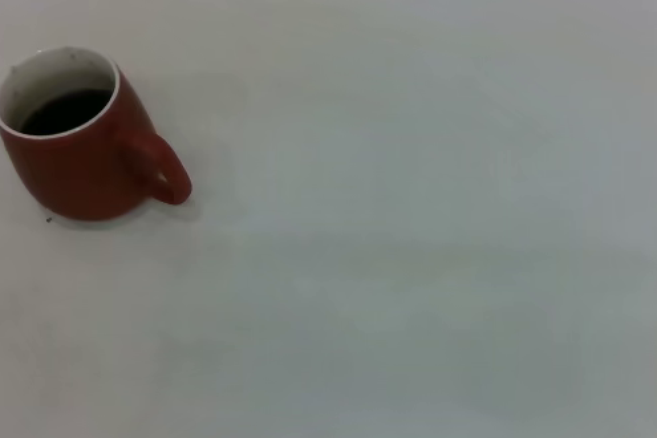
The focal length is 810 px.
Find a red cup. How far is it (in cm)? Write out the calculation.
Pixel: (74, 167)
Endpoints: (22, 183), (143, 105)
Apparent size = sqrt((143 - 22)**2 + (183 - 105)**2) = 144 px
Physical size ~ 9.7 cm
Distance = focal length * physical size / apparent size = 810 * 9.7 / 144 = 54.6 cm
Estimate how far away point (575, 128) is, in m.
0.616
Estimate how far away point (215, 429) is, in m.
0.502
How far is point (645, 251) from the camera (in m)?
0.563
